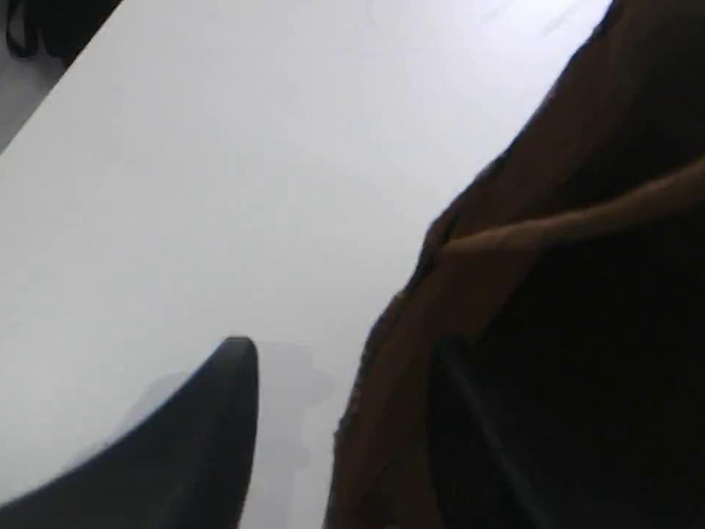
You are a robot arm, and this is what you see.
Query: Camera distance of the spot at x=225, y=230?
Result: 0.412 meters
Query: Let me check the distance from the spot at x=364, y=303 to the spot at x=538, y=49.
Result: 0.205 meters
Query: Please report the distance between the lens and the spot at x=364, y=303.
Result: 0.396 meters
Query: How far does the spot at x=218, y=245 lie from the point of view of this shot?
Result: 0.410 meters
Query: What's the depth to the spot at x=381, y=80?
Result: 0.435 meters
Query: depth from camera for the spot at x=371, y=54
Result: 0.440 meters
